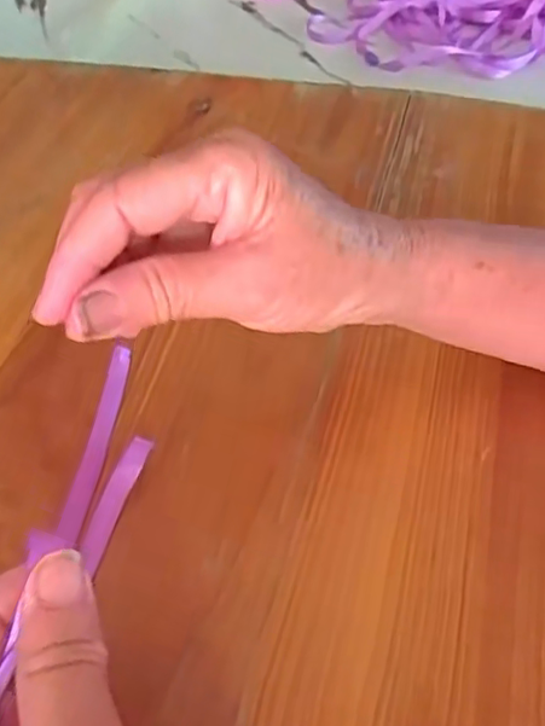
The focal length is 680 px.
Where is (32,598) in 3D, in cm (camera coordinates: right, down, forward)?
(-6.4, 6.2, 18.6)

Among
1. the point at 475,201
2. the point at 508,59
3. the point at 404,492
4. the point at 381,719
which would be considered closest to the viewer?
the point at 381,719

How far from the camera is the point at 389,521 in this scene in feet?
0.928

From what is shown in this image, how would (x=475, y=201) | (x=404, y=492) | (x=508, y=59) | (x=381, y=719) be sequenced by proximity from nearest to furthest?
(x=381, y=719) → (x=404, y=492) → (x=475, y=201) → (x=508, y=59)

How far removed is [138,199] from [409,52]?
43.8cm

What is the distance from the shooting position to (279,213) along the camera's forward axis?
0.214 meters

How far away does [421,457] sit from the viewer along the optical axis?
0.296 metres

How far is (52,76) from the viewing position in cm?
49.9

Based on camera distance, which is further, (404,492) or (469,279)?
(404,492)

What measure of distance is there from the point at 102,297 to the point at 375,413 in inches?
5.51

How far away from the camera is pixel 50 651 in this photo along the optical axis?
0.579 ft

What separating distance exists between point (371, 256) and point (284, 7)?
51.4 cm

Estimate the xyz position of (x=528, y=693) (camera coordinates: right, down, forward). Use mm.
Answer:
(88, 113, 249)

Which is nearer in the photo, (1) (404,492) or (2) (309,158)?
(1) (404,492)

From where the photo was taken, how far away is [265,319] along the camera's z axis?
8.87 inches

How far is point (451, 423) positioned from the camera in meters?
0.302

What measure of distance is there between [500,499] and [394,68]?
1.312 feet

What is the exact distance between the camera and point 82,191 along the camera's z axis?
0.745ft

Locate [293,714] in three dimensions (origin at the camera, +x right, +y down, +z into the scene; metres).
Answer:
(0.007, 0.118, 0.243)

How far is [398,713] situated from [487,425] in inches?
4.69

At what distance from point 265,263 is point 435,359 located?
0.398 ft

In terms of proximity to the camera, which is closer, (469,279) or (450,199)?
(469,279)

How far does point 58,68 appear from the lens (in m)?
0.510
